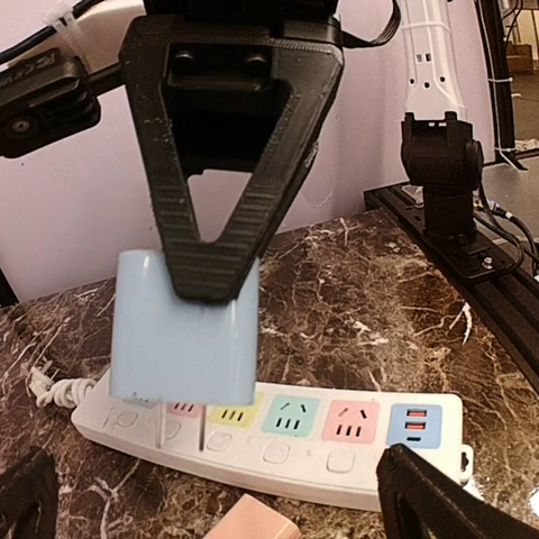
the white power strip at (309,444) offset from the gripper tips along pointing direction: 0.095m.
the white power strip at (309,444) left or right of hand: Right.
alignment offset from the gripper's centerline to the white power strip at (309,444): 0.057m right, 0.101m down.
